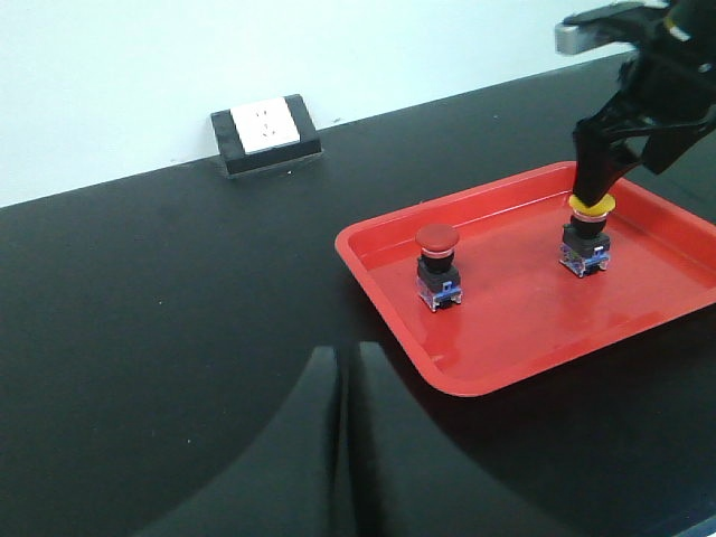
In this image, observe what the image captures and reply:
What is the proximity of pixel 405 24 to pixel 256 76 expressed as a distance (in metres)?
0.254

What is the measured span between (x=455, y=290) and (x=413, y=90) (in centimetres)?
54.6

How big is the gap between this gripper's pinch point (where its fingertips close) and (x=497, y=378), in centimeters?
31.3

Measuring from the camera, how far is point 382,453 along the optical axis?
0.078 m

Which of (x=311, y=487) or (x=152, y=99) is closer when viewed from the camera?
(x=311, y=487)

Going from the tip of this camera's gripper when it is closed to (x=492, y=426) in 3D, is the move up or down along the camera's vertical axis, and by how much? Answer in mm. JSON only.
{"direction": "down", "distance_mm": 104}

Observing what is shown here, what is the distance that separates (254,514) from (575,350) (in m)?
0.404

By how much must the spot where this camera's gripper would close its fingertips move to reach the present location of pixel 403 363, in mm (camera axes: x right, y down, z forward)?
(48, 71, 349)

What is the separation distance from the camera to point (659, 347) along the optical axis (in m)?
0.452

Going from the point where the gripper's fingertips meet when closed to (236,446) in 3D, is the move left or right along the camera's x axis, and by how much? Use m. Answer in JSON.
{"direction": "left", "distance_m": 0.084}

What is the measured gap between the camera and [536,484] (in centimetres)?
36.9

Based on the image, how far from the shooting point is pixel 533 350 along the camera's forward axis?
0.462m

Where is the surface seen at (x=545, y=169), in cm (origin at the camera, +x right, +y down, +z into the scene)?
(23.4, -8.8, 65.6)

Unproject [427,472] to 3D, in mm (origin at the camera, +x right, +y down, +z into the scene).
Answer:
(10, 30, 72)

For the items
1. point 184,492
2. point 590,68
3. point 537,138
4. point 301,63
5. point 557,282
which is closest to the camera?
point 184,492

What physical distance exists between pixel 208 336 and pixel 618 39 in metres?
0.428

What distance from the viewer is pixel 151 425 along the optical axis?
44.7 centimetres

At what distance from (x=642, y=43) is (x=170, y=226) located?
0.556m

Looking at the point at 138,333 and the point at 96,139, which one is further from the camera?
the point at 96,139

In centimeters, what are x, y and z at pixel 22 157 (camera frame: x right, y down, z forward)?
(-46.4, -12.5, 79.7)

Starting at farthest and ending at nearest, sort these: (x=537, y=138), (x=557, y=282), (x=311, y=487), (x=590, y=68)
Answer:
1. (x=590, y=68)
2. (x=537, y=138)
3. (x=557, y=282)
4. (x=311, y=487)

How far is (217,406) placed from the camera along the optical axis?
456 mm

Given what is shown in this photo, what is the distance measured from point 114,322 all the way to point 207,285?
98 millimetres

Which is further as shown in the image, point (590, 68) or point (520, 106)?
point (590, 68)

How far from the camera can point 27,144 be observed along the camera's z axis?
791mm

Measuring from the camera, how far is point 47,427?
457 mm

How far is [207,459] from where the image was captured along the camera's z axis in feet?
1.364
